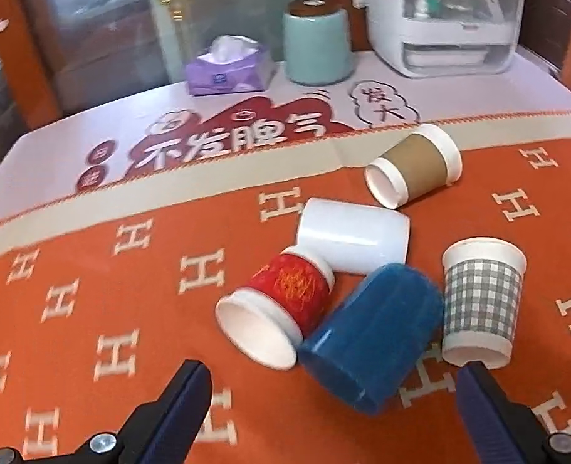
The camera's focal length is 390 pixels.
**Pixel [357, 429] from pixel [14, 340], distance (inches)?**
about 15.2 inches

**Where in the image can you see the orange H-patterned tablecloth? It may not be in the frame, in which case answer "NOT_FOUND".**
[32, 353]

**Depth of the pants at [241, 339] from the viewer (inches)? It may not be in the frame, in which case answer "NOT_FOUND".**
NOT_FOUND

